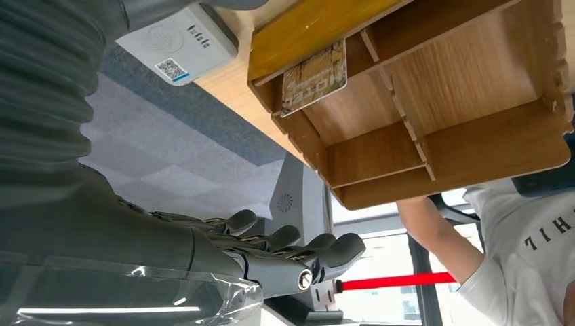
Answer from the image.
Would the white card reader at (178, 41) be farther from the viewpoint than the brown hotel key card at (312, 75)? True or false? True.
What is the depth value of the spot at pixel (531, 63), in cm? 22 cm.
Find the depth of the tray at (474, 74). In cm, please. 23 cm.
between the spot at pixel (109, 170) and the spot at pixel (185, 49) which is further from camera The spot at pixel (109, 170).
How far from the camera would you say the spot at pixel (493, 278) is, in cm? 65 cm.
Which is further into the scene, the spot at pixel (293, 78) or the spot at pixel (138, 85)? The spot at pixel (138, 85).
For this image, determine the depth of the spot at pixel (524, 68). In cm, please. 22 cm.
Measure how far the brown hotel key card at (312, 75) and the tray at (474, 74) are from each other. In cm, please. 14 cm.
